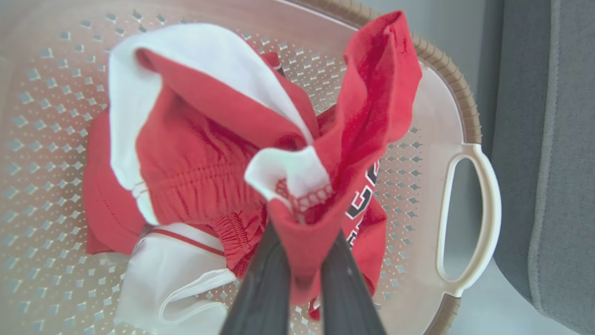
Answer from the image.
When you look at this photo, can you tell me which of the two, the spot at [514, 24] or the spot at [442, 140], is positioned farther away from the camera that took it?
The spot at [514, 24]
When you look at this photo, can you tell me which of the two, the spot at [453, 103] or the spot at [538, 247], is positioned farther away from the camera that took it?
The spot at [538, 247]
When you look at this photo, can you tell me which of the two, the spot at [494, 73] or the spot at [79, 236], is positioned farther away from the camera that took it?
The spot at [494, 73]
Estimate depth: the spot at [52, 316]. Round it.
Around 15 centimetres
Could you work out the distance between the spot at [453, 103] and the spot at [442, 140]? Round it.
Around 3 centimetres
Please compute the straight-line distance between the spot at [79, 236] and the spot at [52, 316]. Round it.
Around 6 centimetres
